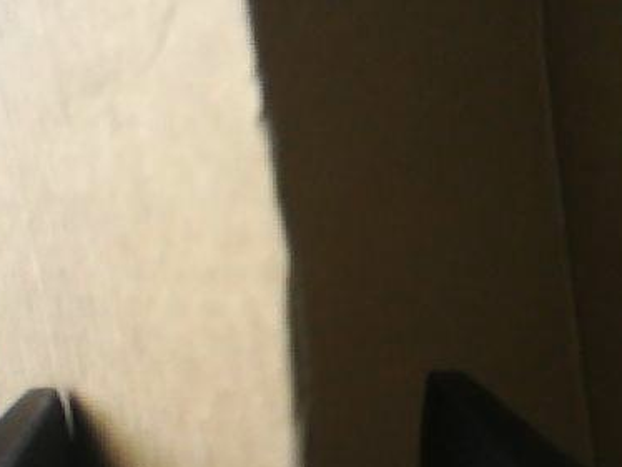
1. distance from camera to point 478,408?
around 10.5 cm
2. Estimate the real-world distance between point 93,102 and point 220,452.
around 4.7 cm
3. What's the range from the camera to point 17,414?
around 10.2 cm
